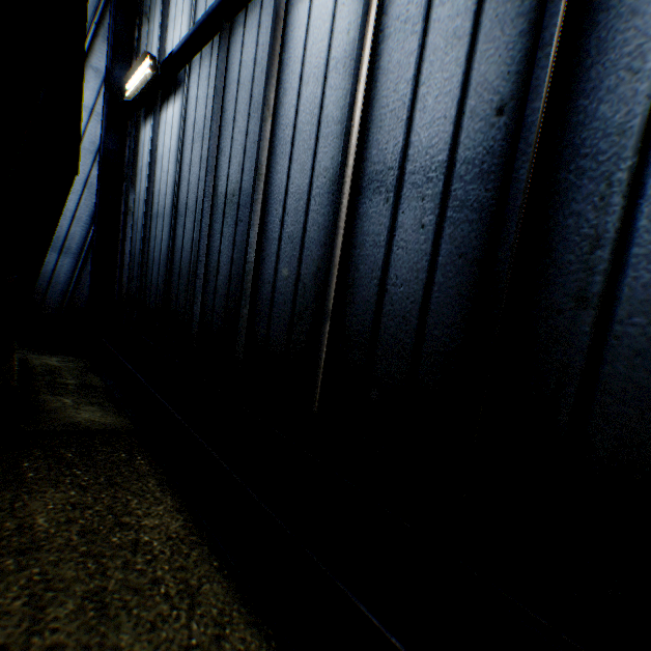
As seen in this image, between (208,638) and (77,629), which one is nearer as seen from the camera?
(77,629)

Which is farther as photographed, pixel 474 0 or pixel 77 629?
pixel 474 0

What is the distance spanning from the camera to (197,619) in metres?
2.36

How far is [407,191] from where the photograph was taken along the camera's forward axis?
2.52 metres

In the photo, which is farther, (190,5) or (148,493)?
(190,5)

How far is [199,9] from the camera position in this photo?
5.47 meters

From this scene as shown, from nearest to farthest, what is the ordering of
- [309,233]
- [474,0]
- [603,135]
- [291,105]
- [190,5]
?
[603,135] < [474,0] < [309,233] < [291,105] < [190,5]

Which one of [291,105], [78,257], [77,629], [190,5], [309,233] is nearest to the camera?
[77,629]

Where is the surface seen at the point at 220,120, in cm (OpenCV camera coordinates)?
(-154, -299, 481)

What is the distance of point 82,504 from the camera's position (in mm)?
3123

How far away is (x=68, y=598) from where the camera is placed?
2.22 meters

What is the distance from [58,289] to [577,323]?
10.3 meters

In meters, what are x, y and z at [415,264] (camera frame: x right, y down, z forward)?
(0.66, -0.45, 2.46)

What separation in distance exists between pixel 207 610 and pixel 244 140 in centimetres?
489

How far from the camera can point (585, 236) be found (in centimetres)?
174

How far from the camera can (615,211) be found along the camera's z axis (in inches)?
65.4

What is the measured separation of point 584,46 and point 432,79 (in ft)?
3.01

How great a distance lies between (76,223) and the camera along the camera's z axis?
8166mm

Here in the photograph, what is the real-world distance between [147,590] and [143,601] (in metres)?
0.10

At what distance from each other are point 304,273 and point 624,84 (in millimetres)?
2504

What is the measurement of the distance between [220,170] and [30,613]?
4.86 metres

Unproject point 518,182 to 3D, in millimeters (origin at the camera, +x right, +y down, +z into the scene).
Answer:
(1094, -810, 1882)

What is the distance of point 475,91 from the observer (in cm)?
217
